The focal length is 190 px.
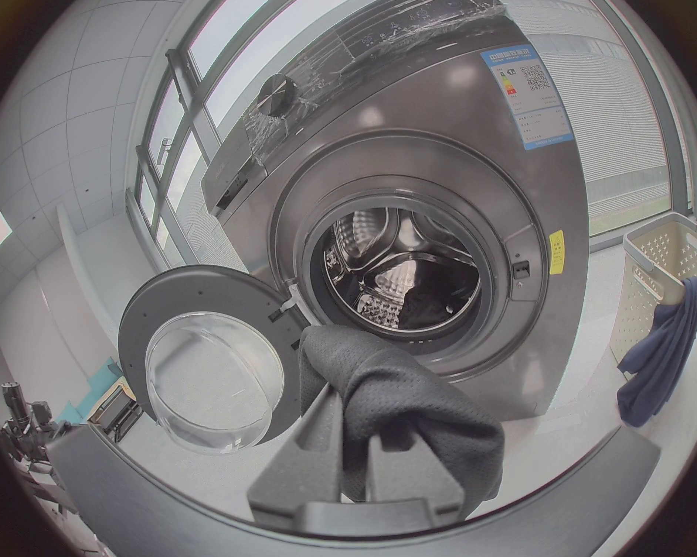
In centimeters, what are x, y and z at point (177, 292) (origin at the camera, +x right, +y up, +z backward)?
(-30.6, -2.5, -27.4)

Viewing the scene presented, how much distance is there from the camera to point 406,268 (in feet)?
1.89

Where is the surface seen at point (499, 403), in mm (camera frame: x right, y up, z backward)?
(333, -280, -309)

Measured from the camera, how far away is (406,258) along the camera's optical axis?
0.56 meters

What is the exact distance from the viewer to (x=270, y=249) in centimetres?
34.7

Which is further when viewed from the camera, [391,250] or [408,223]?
[391,250]

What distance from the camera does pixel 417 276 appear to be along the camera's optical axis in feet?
1.87

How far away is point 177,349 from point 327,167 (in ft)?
1.34

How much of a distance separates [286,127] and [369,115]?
109 millimetres

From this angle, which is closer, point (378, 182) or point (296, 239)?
point (378, 182)

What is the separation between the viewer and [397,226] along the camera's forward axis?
50.4cm

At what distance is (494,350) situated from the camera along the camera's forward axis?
25.8 centimetres

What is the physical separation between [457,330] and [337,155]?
1.133ft

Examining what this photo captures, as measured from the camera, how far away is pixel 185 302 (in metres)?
0.28

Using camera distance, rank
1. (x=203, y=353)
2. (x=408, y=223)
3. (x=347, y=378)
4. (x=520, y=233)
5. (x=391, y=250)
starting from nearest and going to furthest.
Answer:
(x=347, y=378)
(x=520, y=233)
(x=203, y=353)
(x=408, y=223)
(x=391, y=250)

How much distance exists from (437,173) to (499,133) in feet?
0.26

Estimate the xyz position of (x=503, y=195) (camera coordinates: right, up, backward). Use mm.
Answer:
(166, 89, -160)

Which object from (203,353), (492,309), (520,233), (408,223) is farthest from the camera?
(408,223)

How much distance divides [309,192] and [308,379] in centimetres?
24.4

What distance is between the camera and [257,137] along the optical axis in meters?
0.22

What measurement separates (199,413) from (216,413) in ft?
0.14

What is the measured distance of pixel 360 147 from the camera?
0.20 metres

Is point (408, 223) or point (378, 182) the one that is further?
point (408, 223)
